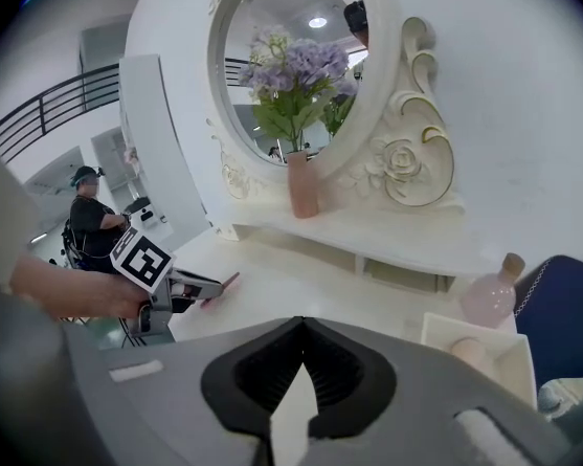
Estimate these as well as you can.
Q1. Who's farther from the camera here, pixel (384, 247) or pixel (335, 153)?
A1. pixel (335, 153)

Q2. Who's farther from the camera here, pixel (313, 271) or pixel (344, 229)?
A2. pixel (313, 271)

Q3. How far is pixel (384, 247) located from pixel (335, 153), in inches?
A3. 7.6 inches

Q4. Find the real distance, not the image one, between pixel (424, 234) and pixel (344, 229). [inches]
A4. 5.0 inches

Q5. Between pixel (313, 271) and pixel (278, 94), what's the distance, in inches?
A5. 12.3 inches

